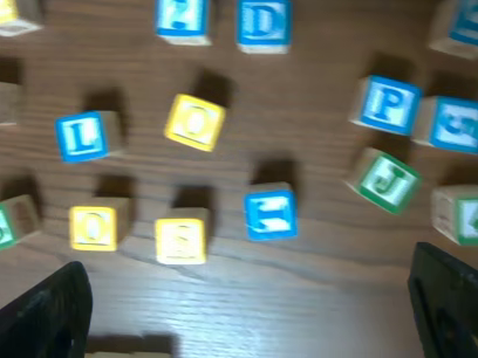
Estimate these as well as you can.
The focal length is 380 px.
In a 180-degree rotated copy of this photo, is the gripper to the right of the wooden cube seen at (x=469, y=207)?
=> Yes
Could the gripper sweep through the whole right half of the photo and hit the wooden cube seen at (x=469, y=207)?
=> Yes
